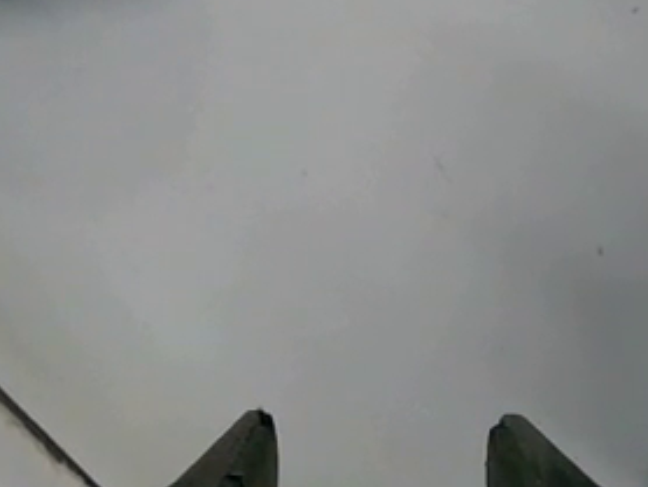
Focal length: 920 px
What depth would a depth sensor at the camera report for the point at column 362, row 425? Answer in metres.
0.351
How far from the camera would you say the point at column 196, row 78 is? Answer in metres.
0.375
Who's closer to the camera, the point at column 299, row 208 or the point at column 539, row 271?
point at column 539, row 271
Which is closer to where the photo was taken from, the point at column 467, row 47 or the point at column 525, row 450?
point at column 525, row 450
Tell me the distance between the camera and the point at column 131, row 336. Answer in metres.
0.419
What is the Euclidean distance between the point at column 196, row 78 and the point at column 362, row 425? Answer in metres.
0.152
